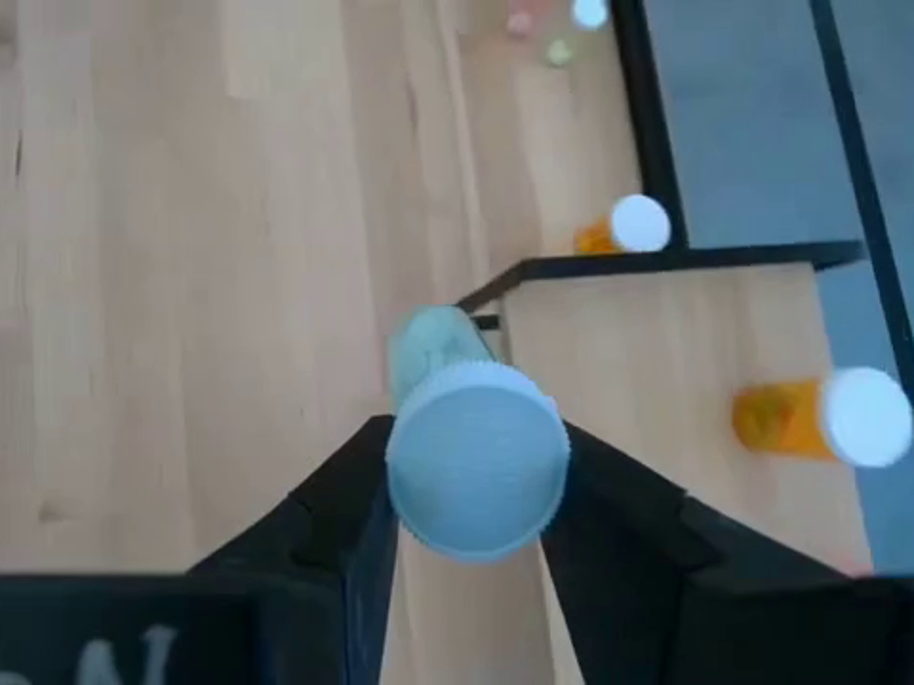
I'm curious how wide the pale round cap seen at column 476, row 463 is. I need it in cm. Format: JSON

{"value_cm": 2.5}

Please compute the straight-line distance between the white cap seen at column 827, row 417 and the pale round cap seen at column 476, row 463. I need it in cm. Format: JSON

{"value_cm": 27.8}

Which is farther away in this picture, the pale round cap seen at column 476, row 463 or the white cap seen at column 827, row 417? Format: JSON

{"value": "white cap"}

